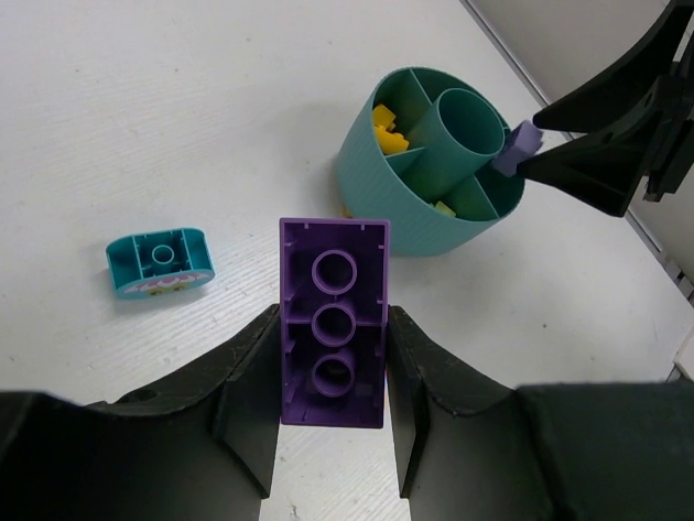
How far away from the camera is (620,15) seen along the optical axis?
0.551 m

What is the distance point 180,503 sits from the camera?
63mm

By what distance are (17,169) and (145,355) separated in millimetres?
158

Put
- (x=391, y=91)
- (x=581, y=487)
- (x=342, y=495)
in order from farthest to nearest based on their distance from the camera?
(x=391, y=91)
(x=342, y=495)
(x=581, y=487)

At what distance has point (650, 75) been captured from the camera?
0.917 feet

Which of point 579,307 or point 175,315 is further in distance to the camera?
point 579,307

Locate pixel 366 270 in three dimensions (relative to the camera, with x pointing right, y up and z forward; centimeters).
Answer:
(0.6, -0.3, 13.1)

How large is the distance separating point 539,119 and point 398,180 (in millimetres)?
132

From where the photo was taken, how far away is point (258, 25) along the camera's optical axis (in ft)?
1.438

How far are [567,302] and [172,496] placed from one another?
1.602 ft

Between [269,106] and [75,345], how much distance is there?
0.259m

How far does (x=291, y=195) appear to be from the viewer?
0.378 metres

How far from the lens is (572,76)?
619 millimetres

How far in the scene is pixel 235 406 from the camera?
0.081m

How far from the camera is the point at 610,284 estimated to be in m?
0.511

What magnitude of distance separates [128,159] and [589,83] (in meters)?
0.346

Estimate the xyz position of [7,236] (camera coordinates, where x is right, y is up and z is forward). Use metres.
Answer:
(-0.221, 0.016, 0.280)

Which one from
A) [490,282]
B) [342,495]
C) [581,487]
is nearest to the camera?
[581,487]

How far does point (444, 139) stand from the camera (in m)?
0.314

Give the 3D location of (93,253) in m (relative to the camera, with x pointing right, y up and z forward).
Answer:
(-0.175, 0.005, 0.297)

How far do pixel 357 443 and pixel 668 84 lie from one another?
11.64 inches

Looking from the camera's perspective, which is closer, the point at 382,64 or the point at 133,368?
the point at 133,368

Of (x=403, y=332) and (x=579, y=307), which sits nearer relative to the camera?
(x=403, y=332)
